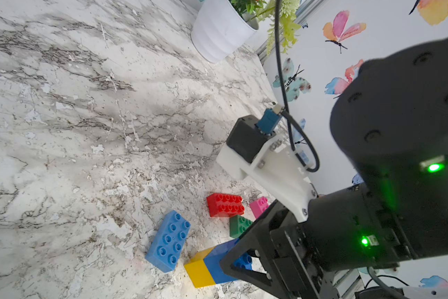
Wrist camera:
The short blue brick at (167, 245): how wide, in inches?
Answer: 1.4
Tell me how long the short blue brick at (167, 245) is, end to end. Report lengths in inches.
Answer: 2.6
